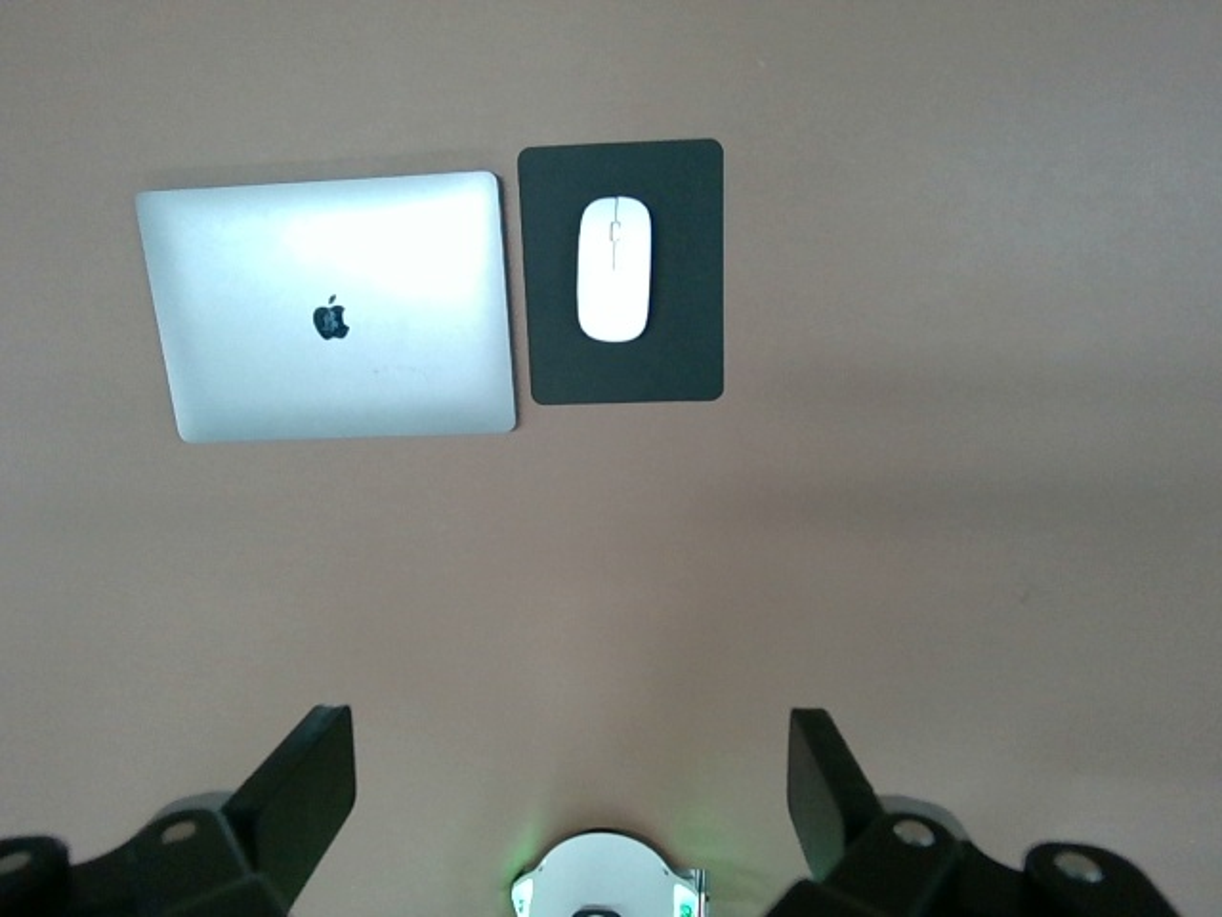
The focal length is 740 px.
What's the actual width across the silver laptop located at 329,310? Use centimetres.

21.2 cm

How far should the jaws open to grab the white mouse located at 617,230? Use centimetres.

5.6 cm

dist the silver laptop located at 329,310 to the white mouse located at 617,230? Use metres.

0.252 m

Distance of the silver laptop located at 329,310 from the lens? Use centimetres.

62.1 cm

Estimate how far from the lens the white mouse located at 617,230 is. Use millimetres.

579 mm

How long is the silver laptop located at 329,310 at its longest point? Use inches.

12.1 in

